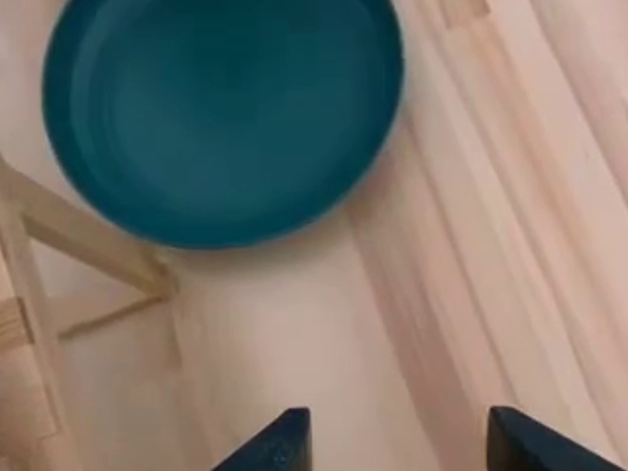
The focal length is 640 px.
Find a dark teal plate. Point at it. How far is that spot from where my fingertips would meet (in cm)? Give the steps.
Where the fingertips would meet: at (408, 430), depth: about 10.9 cm
Dark teal plate: at (222, 83), depth: about 36.5 cm
Ahead = object depth - fingertip depth = 36.5 - 10.9 = 25.6 cm
Right of the fingertips: about -8.2 cm
Down from the fingertips: about -15.5 cm
Total distance = sqrt(ahead^2 + right^2 + down^2) = sqrt(25.6^2 + (-8.2)^2 + (-15.5)^2) = 31.0 cm
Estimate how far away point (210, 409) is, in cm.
34.6
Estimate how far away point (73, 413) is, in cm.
19.0
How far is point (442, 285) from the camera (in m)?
0.35
